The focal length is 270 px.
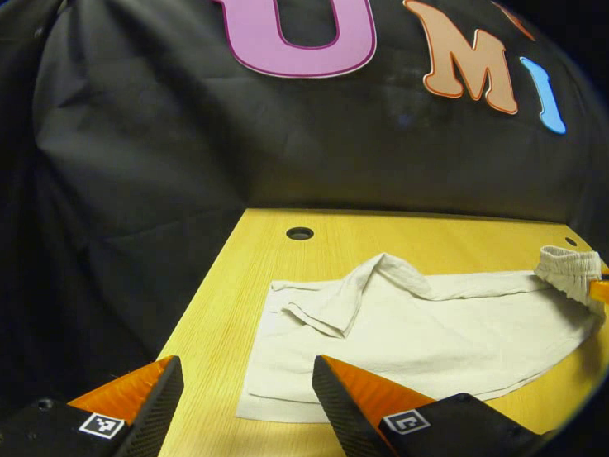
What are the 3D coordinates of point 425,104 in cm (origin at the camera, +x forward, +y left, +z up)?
(45.0, -26.2, 28.7)

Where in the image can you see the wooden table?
(232,276)

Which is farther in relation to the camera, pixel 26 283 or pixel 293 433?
pixel 26 283

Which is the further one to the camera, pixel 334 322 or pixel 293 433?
pixel 334 322

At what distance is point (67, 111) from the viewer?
0.32 m

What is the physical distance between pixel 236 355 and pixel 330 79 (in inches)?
20.28

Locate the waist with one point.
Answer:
(567, 269)

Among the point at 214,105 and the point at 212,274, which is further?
the point at 214,105

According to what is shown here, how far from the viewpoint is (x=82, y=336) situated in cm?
41.6

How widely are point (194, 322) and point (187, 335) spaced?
2.4 centimetres

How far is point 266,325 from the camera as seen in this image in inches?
10.50

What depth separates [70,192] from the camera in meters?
0.40

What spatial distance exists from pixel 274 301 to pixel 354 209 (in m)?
0.37

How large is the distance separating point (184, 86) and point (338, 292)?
1.591ft

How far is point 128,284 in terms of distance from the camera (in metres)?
0.54

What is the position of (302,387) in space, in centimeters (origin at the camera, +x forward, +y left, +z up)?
(18.4, -0.5, -14.9)

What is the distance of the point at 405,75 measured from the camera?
414 millimetres

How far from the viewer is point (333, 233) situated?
51.4 cm

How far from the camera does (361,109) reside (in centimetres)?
46.3
